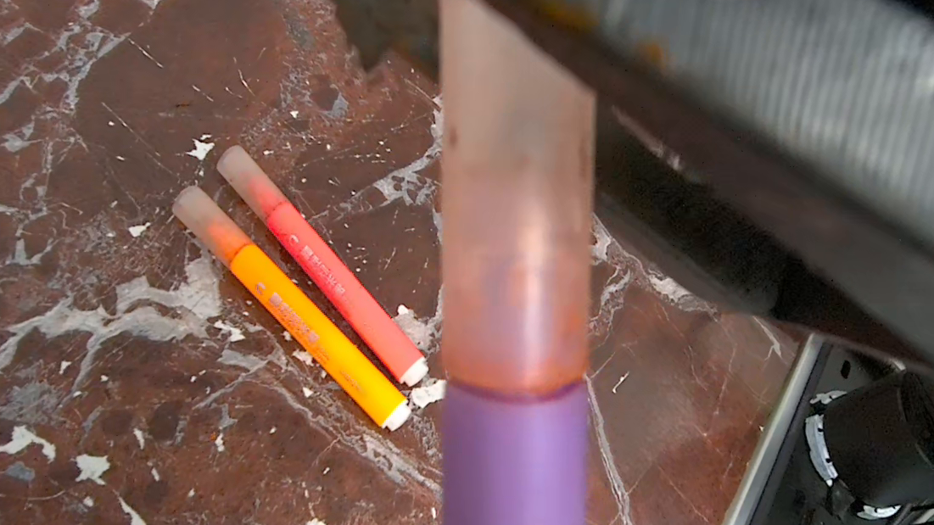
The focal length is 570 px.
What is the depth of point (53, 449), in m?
0.20
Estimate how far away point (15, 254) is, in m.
0.23
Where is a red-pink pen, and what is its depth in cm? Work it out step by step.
Pixel: (377, 329)
Opposite edges: (226, 152), (420, 379)
Size in the image = sqrt((420 - 226)^2 + (379 - 152)^2) = 299 px
Physical size: about 13.5 cm
Depth = focal length * physical size / size in the image = 570 * 13.5 / 299 = 25.7 cm
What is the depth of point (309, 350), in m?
0.25
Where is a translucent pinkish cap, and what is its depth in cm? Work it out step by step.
Pixel: (197, 209)
Opposite edges: (180, 194), (238, 252)
Size in the image = sqrt((238 - 180)^2 + (252 - 194)^2) = 82 px
Physical size: about 3.5 cm
Depth = focal length * physical size / size in the image = 570 * 3.5 / 82 = 24.3 cm
